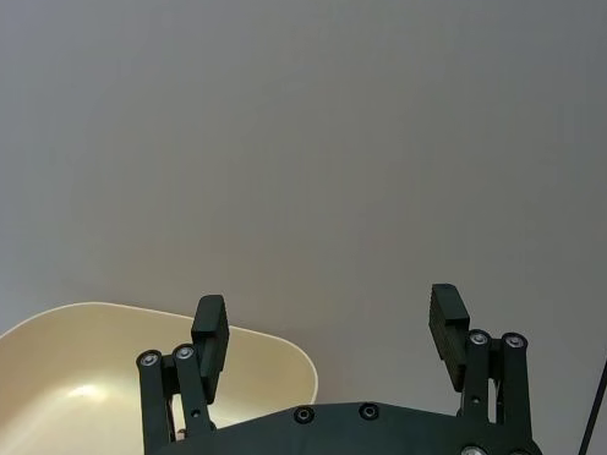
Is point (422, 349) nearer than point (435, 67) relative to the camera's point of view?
No

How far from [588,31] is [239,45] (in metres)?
0.18

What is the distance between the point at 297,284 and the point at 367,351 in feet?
0.23

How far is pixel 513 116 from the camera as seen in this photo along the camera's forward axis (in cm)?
24.4

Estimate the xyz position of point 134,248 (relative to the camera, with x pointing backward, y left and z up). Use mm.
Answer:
(-378, 131, -16)

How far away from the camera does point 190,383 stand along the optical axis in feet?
0.46

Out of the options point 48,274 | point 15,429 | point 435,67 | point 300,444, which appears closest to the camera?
point 300,444

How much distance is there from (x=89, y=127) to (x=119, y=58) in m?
0.06

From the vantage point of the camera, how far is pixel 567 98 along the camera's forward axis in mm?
231

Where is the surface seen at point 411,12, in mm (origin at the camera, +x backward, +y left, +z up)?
(-239, -55, 110)

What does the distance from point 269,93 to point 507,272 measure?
0.18 m

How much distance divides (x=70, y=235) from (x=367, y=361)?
0.26 metres

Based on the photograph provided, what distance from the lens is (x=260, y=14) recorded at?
0.26m

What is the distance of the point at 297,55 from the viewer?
26.7 cm

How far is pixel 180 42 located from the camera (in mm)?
287

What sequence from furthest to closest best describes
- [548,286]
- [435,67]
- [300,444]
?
[548,286]
[435,67]
[300,444]

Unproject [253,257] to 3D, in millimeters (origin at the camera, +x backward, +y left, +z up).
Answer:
(-343, 35, -21)

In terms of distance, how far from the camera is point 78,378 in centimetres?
42.1

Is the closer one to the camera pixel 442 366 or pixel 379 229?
pixel 379 229

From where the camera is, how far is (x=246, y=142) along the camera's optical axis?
30.2cm

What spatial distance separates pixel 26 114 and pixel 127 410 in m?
0.25

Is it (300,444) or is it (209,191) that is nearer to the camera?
(300,444)

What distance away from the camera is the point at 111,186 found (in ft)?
1.17
